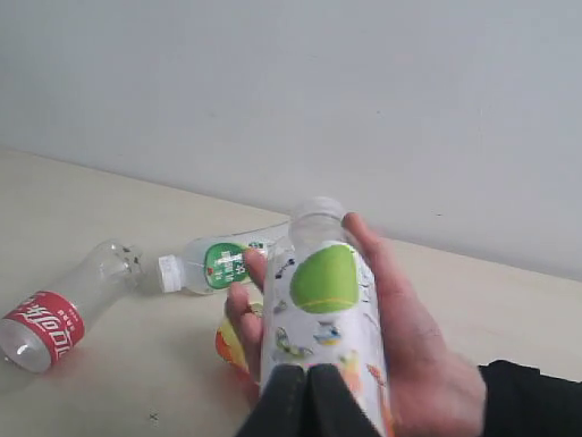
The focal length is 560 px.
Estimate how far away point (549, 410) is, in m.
0.294
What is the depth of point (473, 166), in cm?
66.0
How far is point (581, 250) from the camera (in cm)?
66.9
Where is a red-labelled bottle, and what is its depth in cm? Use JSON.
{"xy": [33, 337], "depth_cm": 50.3}
